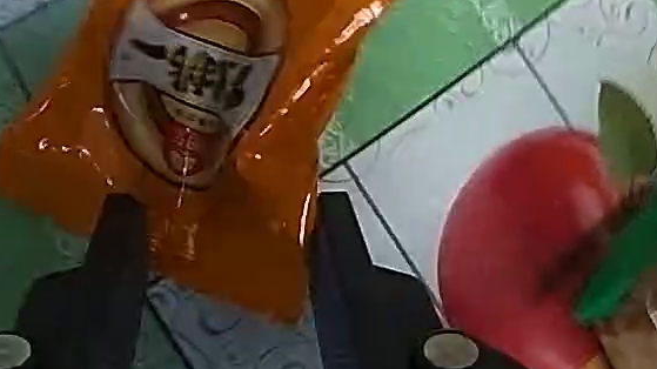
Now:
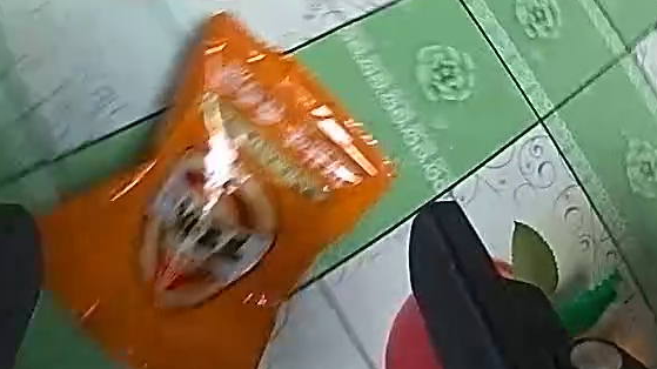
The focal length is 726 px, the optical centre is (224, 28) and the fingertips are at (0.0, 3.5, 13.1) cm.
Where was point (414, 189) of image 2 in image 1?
[469, 41]
